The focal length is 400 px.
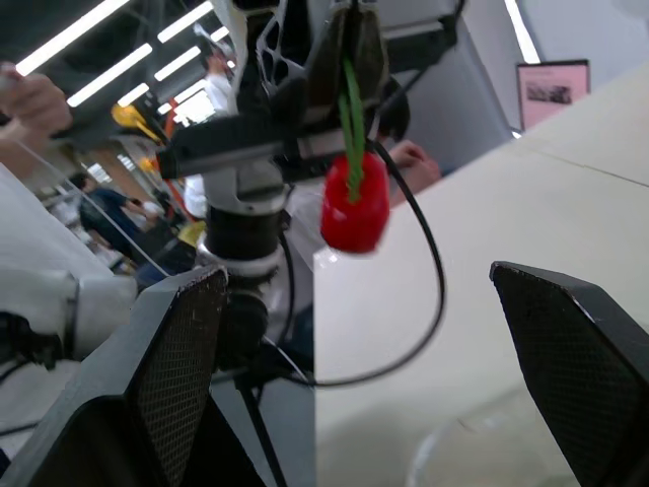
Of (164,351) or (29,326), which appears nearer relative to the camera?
(164,351)

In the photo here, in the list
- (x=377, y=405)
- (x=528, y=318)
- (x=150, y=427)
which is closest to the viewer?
(x=150, y=427)

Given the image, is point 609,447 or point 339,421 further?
point 339,421

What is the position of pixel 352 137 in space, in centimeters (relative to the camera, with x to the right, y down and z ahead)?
(0.7, -2.7, 9.8)

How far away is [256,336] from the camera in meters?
0.327

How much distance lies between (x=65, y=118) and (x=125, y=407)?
26.22 inches

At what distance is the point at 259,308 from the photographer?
12.72 inches

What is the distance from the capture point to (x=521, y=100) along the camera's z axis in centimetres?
106.9

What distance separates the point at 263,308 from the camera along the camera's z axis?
32.7 centimetres

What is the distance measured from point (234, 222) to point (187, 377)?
0.219m

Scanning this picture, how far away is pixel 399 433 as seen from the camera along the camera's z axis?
316 mm

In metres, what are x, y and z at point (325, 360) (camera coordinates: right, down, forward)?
(0.000, 0.135, 0.463)

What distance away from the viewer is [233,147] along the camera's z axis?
0.454 feet

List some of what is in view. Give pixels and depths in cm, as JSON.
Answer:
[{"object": "stem", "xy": [357, 114], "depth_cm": 9.4}]

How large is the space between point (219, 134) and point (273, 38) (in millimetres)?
49

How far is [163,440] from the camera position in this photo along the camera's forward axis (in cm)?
6.3

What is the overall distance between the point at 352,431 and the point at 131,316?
12.65 inches

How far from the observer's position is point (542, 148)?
59.8cm
